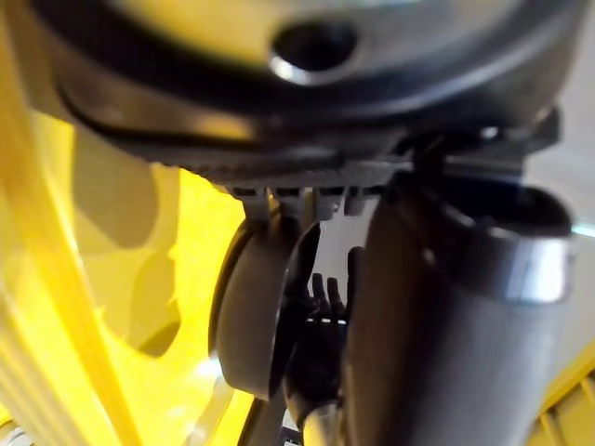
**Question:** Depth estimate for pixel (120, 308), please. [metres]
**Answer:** About 0.112 m

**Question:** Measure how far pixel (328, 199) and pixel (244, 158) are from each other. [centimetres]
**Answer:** About 6.2 cm

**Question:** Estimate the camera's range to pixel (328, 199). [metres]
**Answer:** About 0.122 m

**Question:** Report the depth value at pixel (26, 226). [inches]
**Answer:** About 2.9 in

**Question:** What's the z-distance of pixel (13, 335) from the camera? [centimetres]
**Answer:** About 7.9 cm

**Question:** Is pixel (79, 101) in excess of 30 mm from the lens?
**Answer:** Yes

